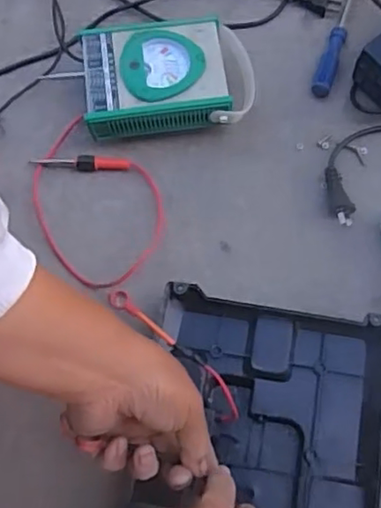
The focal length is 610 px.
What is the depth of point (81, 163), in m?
0.626
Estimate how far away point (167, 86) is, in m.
0.606
